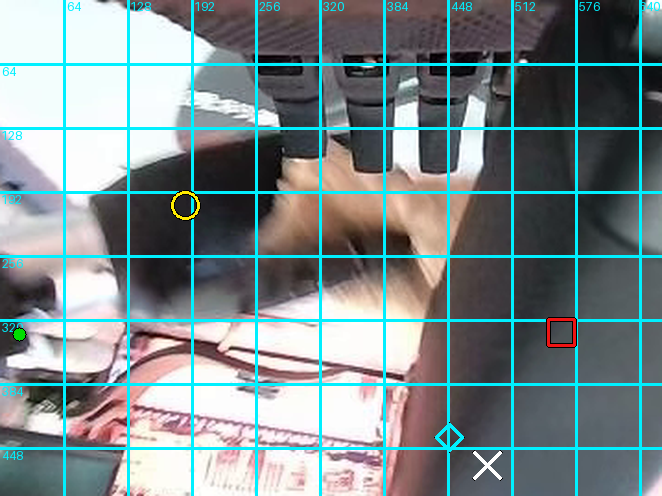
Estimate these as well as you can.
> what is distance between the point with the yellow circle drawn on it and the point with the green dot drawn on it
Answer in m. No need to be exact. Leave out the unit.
0.09
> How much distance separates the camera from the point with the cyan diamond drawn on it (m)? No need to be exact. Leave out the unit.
0.08
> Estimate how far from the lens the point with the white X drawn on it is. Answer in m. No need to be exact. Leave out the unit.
0.08
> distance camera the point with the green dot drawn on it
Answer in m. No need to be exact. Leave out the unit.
0.27
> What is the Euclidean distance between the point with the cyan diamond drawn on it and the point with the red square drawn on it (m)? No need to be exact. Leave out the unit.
0.03
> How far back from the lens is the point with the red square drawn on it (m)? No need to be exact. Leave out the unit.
0.06
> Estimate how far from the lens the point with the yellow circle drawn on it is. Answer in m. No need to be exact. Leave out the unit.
0.29
